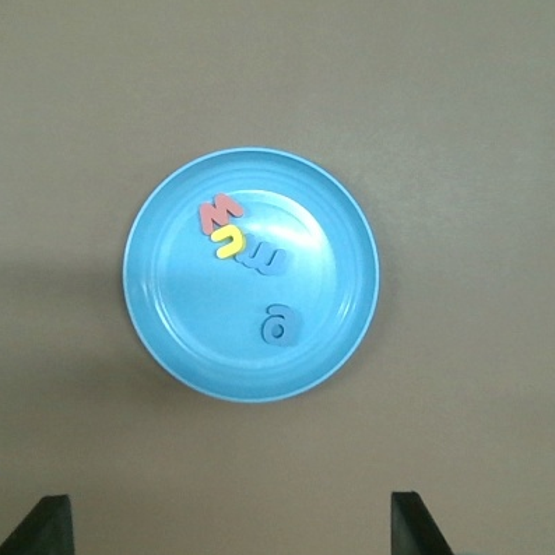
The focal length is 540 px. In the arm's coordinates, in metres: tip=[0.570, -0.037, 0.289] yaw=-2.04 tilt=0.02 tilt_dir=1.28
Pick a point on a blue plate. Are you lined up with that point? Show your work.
Blue plate: pixel (255, 323)
Going straight down, the gripper lands at: (258, 336)
Gap right in the image ≈ -0.002 m
Gap up in the image ≈ 0.010 m
Image right, in the arm's axes = (cos(yaw), sin(yaw)) = (cos(-2.04), sin(-2.04)) = (-0.452, -0.892)
Image up, in the arm's axes = (-sin(yaw), cos(yaw)) = (0.892, -0.452)
Move = gap right × image right + gap up × image up = -0.002 × (-0.452, -0.892) + 0.010 × (0.892, -0.452) = (0.010, -0.003) m
Goal = tip + move = (0.570, -0.037) + (0.010, -0.003) = (0.580, -0.040) m
Distance to move = √(0.010² + (-0.003)²) = 0.010 m
Lined up (within 0.02 m)? 0.010 < 0.02, so yes
